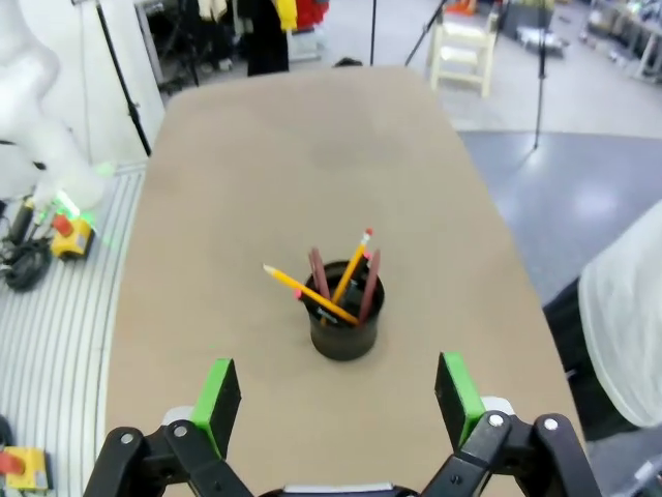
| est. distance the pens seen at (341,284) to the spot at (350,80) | 0.60 m |
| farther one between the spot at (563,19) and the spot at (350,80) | The spot at (563,19) |
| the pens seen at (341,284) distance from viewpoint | 0.39 m |
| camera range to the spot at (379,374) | 0.43 m |
